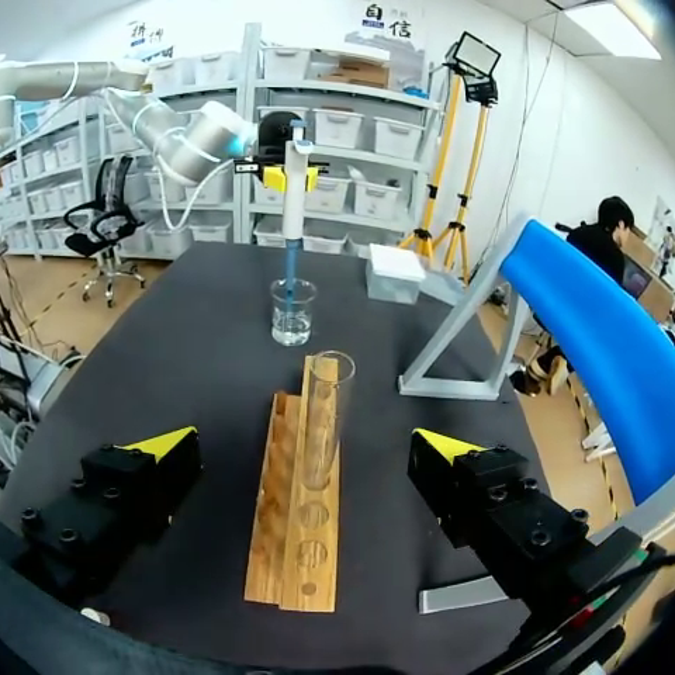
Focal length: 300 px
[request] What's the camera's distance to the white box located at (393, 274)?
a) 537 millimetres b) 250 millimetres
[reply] a)
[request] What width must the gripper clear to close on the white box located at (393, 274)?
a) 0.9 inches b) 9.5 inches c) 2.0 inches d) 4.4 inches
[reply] d)
